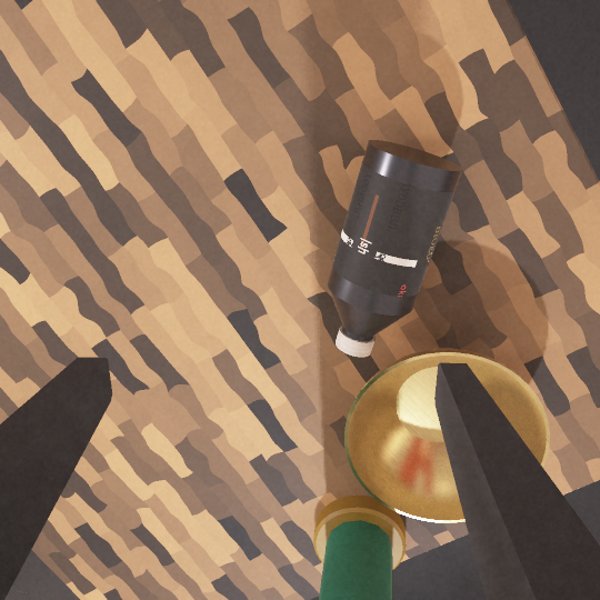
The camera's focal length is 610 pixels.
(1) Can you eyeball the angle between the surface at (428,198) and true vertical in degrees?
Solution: ~65 degrees
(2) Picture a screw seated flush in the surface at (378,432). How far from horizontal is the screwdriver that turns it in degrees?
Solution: ~42 degrees
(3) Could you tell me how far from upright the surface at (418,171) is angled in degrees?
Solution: ~86 degrees
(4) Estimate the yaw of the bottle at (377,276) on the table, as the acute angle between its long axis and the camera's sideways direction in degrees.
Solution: ~76 degrees
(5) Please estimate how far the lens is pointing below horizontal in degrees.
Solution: ~67 degrees
